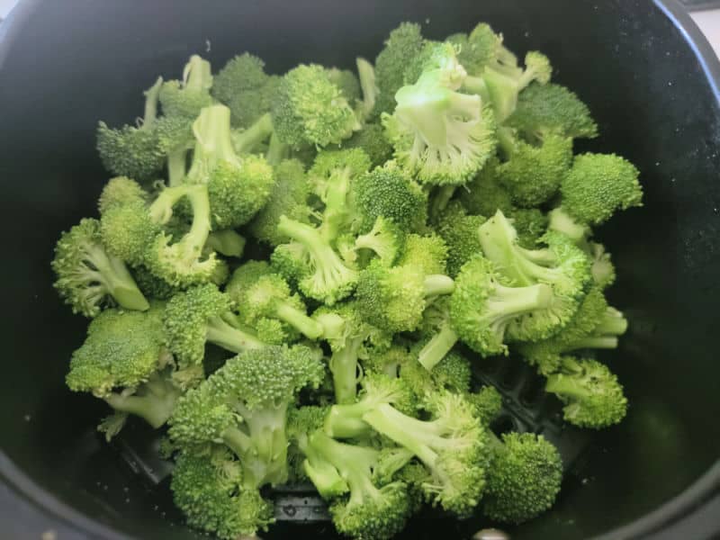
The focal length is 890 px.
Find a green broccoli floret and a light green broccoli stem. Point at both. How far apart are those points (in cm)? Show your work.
Green broccoli floret: at (440, 126), depth ≈ 31.4 cm
Light green broccoli stem: at (148, 400), depth ≈ 32.9 cm
Offset in the image plane ≈ 14.5 cm
Depth offset = 32.9 - 31.4 = 1.5 cm
Straight-line distance = √(offset in the image plane² + depth offset²) = √(14.5² + 1.5²) = 14.6 cm
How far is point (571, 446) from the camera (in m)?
0.35
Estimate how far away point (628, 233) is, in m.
0.35
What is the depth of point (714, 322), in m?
0.31
